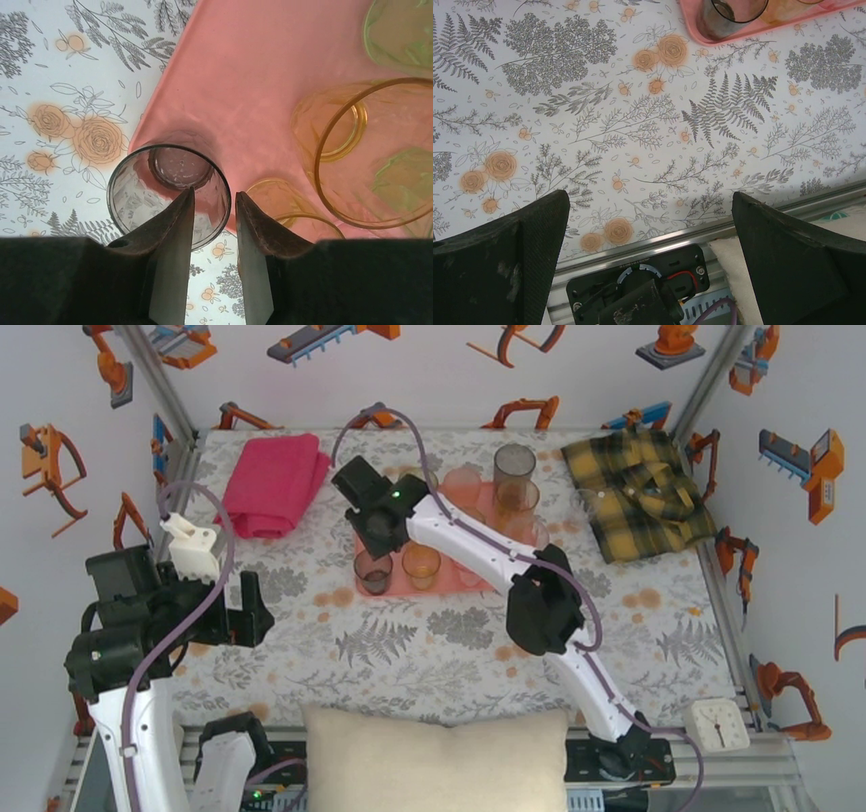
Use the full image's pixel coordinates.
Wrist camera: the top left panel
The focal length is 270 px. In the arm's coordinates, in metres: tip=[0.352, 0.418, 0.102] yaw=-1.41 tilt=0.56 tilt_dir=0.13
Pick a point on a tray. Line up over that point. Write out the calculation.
Tray: at (257, 74)
Spot straight below the gripper: (215, 159)
Gap right in the picture ≈ 0.034 m
Gap up in the picture ≈ 0.064 m
Picture right, in the arm's axes = (cos(yaw), sin(yaw)) = (cos(-1.41), sin(-1.41)) = (0.160, -0.987)
Picture up, in the arm's axes = (-sin(yaw), cos(yaw)) = (0.987, 0.160)
Move = gap right × picture right + gap up × picture up = 0.034 × (0.160, -0.987) + 0.064 × (0.987, 0.160) = (0.069, -0.023) m
New position = tip + move = (0.352, 0.418) + (0.069, -0.023) = (0.421, 0.395) m
Distance to move = √(0.069² + (-0.023)²) = 0.073 m
Already lined up (within 0.02 m)? 0.073 ≥ 0.02, so no
